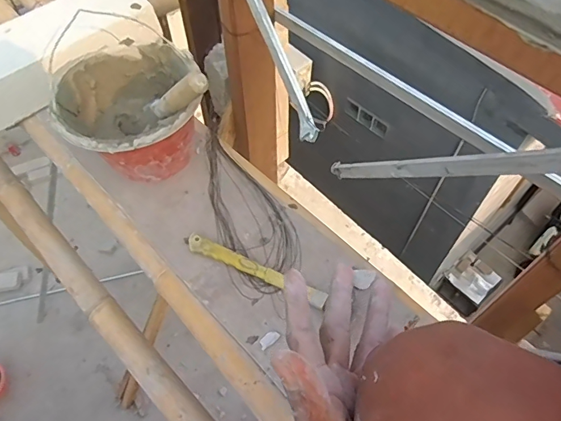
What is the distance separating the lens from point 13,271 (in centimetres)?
229.7

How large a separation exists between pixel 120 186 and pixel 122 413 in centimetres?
173.8

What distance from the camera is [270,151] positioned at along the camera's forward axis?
1397mm

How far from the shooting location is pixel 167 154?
0.692m

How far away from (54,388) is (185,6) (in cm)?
190.7

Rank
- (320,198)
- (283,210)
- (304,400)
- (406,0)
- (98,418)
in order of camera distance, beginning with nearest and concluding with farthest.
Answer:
(304,400), (406,0), (283,210), (98,418), (320,198)

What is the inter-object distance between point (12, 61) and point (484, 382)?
0.958 m

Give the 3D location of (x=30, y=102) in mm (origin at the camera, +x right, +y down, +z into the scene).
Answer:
(-511, -220, 855)

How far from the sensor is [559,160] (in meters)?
0.506

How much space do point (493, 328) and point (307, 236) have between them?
43.0 centimetres

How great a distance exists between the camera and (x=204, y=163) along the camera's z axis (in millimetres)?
778

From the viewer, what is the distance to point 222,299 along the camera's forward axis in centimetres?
64.5

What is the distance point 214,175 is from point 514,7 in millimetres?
513

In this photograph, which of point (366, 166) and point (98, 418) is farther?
point (98, 418)

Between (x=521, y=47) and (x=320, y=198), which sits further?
(x=320, y=198)

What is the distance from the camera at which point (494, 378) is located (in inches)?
7.17

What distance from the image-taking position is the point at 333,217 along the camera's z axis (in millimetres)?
2708

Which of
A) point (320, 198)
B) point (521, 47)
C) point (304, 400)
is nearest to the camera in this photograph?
point (304, 400)

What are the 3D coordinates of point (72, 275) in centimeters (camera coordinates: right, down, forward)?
(-41.9, 13.1, 84.3)

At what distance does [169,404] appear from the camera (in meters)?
0.713

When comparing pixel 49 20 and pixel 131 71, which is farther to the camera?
pixel 49 20

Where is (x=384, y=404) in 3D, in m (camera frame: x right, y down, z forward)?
(0.050, 0.094, 0.202)

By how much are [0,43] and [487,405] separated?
3.428 feet
